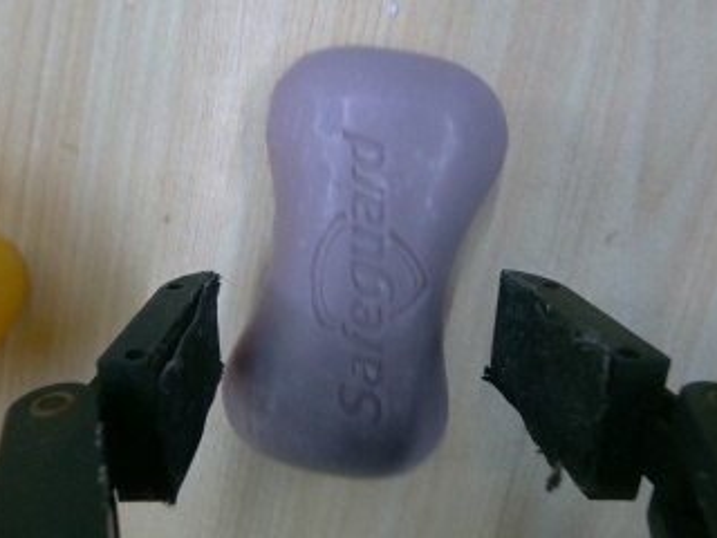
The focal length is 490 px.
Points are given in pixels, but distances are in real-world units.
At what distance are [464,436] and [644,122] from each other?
9.3 centimetres

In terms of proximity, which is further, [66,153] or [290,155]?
[66,153]

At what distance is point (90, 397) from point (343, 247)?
5.3cm

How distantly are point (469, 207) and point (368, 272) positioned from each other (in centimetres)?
2.6

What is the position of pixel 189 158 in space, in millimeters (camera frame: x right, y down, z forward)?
(-44, -29, 124)

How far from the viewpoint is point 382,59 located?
0.102 meters

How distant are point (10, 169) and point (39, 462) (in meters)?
0.102

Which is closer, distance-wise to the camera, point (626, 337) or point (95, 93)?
point (626, 337)

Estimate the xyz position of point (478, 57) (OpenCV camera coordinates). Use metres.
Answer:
(0.029, -0.053, 0.124)

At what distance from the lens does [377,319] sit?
9.9 cm

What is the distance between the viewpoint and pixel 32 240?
12.5 cm

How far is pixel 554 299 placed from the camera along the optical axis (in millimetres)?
85

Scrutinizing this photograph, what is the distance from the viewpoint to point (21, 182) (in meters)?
0.123

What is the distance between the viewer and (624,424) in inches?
2.83

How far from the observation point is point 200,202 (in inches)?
4.93

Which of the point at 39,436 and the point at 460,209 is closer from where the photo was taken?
the point at 39,436

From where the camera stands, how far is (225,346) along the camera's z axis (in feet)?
0.416

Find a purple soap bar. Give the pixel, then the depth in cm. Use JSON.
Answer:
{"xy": [370, 303], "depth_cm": 9.9}
